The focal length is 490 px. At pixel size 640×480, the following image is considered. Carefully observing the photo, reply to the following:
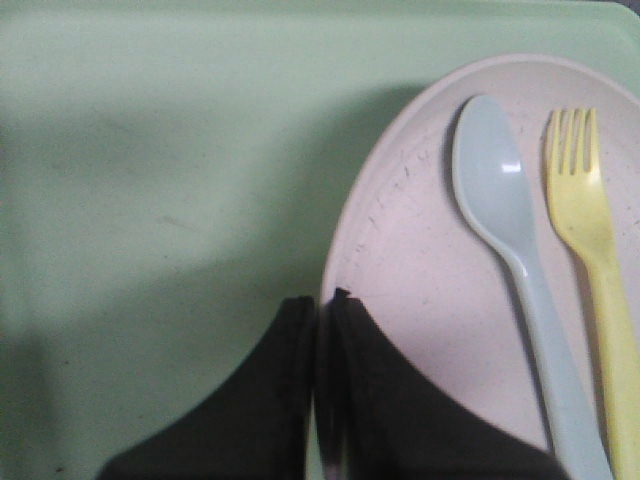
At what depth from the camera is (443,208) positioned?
16.9 cm

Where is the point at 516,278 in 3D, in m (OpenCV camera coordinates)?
(0.071, 0.022, 0.179)

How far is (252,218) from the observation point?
183mm

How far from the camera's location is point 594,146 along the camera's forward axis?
19.1cm

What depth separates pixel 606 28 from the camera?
31.8 centimetres

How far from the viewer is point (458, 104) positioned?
0.170m

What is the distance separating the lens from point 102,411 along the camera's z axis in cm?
14.8

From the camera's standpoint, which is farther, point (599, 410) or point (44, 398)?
point (599, 410)

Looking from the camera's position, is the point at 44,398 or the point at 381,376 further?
the point at 44,398

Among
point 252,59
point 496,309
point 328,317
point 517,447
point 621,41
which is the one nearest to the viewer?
point 517,447

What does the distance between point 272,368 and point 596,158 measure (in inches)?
6.43

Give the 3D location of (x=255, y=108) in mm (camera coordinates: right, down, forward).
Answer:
(-26, -44, 196)

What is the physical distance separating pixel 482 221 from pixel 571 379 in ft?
0.224

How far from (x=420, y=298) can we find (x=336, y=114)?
9.1cm

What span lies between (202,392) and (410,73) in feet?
0.548

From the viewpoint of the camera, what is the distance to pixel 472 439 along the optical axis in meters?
0.064

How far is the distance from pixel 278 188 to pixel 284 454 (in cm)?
13.6

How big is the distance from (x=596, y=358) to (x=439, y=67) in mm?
148

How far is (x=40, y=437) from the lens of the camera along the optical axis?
0.456ft

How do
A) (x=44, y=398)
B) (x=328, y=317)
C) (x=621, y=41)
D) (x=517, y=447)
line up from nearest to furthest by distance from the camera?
(x=517, y=447), (x=328, y=317), (x=44, y=398), (x=621, y=41)

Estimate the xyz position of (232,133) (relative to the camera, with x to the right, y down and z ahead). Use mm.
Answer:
(-34, -32, 189)

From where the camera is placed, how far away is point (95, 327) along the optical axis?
0.153 meters

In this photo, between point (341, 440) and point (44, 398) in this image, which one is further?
point (44, 398)
